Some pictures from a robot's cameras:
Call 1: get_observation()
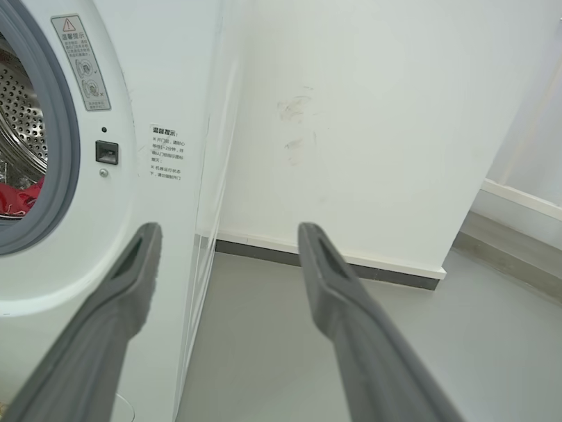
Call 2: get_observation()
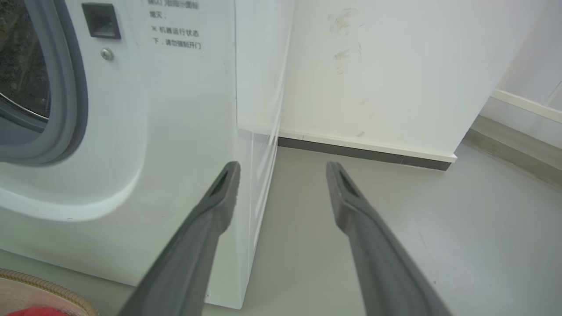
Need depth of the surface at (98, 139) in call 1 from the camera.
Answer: 12.2 inches
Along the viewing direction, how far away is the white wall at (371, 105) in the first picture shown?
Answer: 34.3 inches
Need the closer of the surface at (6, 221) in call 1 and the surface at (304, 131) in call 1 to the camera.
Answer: the surface at (6, 221) in call 1
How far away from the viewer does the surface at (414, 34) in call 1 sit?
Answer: 31.8 inches
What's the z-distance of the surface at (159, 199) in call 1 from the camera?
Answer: 12.6 inches
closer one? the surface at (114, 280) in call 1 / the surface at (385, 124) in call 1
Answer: the surface at (114, 280) in call 1
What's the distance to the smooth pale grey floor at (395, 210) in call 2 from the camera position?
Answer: 25.9 inches
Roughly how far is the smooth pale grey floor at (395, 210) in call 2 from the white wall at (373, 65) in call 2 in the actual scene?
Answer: 17.8 inches
